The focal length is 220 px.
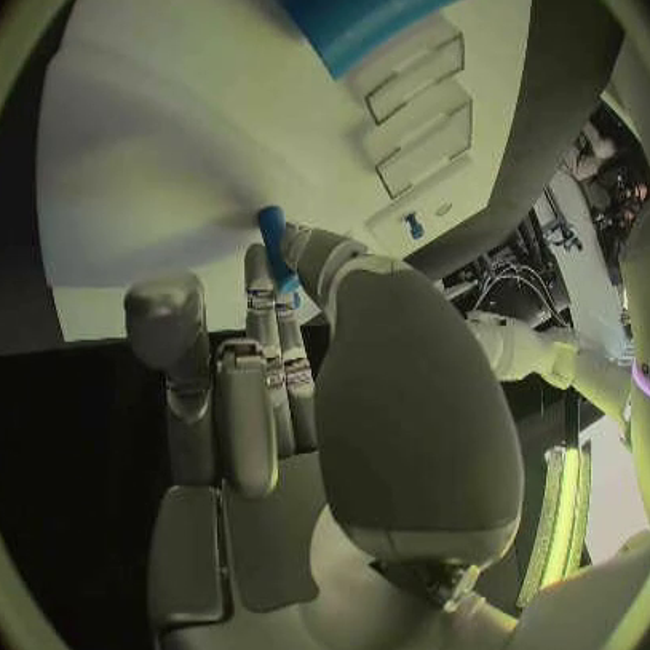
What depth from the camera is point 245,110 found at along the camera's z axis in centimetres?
7.1

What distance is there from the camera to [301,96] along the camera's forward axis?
0.07 metres

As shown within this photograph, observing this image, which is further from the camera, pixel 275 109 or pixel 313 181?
pixel 313 181

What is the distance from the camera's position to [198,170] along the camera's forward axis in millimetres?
83

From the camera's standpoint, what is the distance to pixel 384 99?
8.1 cm

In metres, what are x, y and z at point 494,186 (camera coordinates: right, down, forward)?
(0.224, -0.149, 0.212)

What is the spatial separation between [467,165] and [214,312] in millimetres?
283

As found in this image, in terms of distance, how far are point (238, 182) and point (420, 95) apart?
0.336ft

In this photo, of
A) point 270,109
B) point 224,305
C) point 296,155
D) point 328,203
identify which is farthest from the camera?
point 224,305

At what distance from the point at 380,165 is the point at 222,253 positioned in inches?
4.61

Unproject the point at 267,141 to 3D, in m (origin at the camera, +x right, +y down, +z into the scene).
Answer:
(-0.028, -0.071, 0.088)

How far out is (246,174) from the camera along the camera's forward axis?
0.10 m

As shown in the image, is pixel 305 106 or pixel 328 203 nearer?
pixel 305 106

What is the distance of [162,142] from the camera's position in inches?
2.47

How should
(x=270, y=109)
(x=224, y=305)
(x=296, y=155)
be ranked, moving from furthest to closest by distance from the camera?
(x=224, y=305) → (x=296, y=155) → (x=270, y=109)

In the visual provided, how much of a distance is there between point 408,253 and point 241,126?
11.52 inches

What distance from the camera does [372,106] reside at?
82 millimetres

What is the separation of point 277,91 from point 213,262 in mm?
110

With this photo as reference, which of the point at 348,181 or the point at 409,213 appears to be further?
the point at 409,213

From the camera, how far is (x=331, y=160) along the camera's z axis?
114 millimetres

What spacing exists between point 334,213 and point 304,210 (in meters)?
0.03

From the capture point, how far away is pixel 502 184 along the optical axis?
0.21 meters

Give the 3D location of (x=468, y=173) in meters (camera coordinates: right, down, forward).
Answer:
(0.141, -0.121, 0.166)
